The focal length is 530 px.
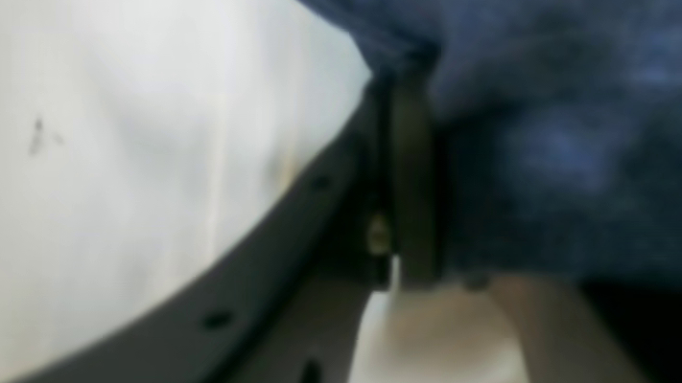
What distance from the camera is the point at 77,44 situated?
0.199 metres

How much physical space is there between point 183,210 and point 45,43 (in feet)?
0.306

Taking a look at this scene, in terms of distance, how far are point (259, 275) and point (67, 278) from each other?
0.509 ft

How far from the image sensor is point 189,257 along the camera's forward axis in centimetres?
17.0

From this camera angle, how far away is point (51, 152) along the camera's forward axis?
0.207 metres

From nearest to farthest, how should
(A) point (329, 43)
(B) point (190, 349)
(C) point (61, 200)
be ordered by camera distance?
(B) point (190, 349), (A) point (329, 43), (C) point (61, 200)

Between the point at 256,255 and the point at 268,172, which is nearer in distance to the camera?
the point at 256,255

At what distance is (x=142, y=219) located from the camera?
0.596 ft

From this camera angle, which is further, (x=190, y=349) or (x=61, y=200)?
(x=61, y=200)

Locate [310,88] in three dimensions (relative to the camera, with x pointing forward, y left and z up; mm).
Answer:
(147, 8, 29)

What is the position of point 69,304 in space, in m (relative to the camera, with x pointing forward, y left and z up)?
(0.203, 0.089, -0.037)

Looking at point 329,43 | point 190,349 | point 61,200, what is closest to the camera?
point 190,349

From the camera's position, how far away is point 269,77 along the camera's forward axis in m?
0.154

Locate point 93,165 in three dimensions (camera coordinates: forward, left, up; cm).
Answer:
(19.4, 8.1, 1.0)

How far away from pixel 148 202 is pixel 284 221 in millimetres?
110

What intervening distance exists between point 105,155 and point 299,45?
8.2 cm

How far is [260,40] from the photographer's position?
0.156m

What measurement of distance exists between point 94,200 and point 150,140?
0.107 ft

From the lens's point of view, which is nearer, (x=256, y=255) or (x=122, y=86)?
(x=256, y=255)

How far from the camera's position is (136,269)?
0.604ft

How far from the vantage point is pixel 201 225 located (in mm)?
167

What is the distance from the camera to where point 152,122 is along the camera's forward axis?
0.177 m

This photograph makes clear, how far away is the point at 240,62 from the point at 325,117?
0.035m
